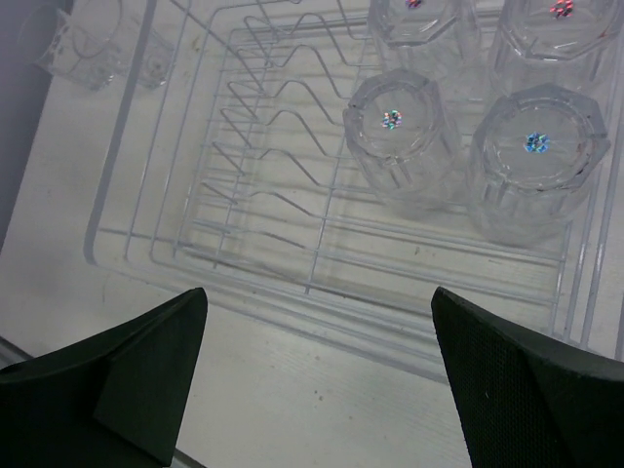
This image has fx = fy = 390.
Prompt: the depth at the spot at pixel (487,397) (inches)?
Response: 3.9 in

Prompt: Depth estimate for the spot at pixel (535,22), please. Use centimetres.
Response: 21.7 cm

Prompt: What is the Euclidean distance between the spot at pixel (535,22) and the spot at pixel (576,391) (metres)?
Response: 0.230 m

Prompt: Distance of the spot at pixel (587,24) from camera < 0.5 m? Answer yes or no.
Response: yes

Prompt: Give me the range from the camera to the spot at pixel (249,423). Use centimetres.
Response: 37.7 cm

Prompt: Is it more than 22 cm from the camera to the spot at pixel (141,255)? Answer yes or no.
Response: yes

